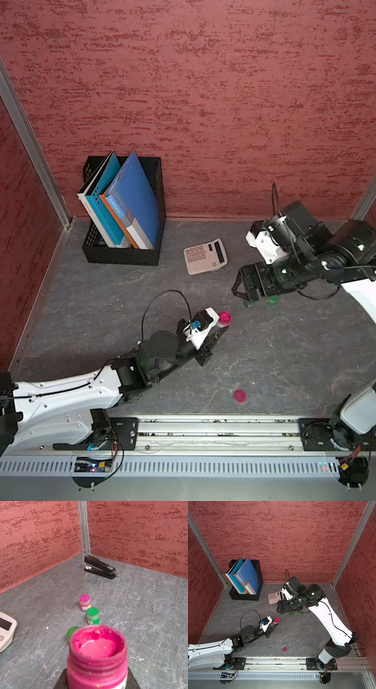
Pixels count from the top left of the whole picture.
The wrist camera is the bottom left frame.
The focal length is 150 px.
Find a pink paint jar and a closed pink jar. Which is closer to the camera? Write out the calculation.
Pink paint jar: at (97, 665), depth ≈ 6.4 cm
Closed pink jar: at (85, 601), depth ≈ 43.2 cm
Compare the depths: 6.4 < 43.2
Closer to the camera: pink paint jar
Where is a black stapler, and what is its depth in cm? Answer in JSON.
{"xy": [99, 569], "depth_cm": 62.2}
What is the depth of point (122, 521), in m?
0.686
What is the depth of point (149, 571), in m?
0.617
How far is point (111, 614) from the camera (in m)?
0.434
